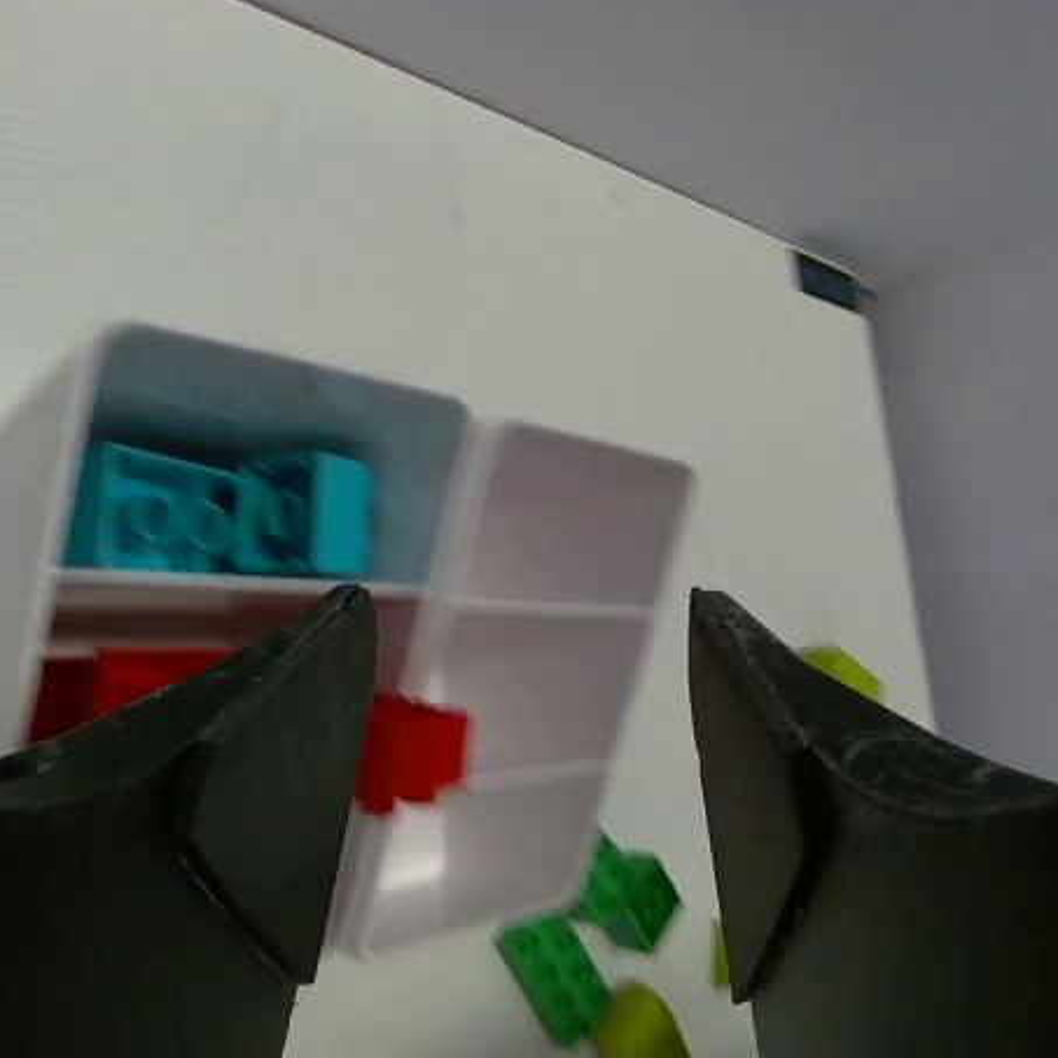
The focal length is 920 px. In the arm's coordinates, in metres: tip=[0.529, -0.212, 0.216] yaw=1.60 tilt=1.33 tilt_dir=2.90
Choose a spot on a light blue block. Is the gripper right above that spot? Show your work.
Light blue block: at (307, 503)
Going straight down, the gripper lands at: (70, 703)
Error right in the image: about 0.020 m
Error up in the image: about 0.049 m
Image right, in the arm's axes = (cos(yaw), sin(yaw)) = (cos(1.60), sin(1.60)) = (-0.029, 1.000)
Image up, in the arm's axes = (-sin(yaw), cos(yaw)) = (-1.000, -0.029)
Move = error right * image right + error up * image up = 0.020 * (-0.029, 1.000) + 0.049 * (-1.000, -0.029) = (-0.050, 0.019) m
Goal = tip + move = (0.529, -0.212) + (-0.050, 0.019) = (0.479, -0.193) m
Distance to move = sqrt((-0.050)^2 + 0.019^2) = 0.053 m
Lined up (within 0.02 m)? 0.053 >= 0.02, so no
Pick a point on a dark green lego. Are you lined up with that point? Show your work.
Dark green lego: at (545, 954)
Going straight down, the gripper lands at: (70, 703)
Error right in the image: about 0.203 m
Error up in the image: about -0.088 m
Image right, in the arm's axes = (cos(yaw), sin(yaw)) = (cos(1.60), sin(1.60)) = (-0.029, 1.000)
Image up, in the arm's axes = (-sin(yaw), cos(yaw)) = (-1.000, -0.029)
Move = error right * image right + error up * image up = 0.203 * (-0.029, 1.000) + (-0.088) * (-1.000, -0.029) = (0.082, 0.206) m
Goal = tip + move = (0.529, -0.212) + (0.082, 0.206) = (0.611, -0.006) m
Distance to move = sqrt(0.082^2 + 0.206^2) = 0.222 m
Lined up (within 0.02 m)? 0.222 >= 0.02, so no
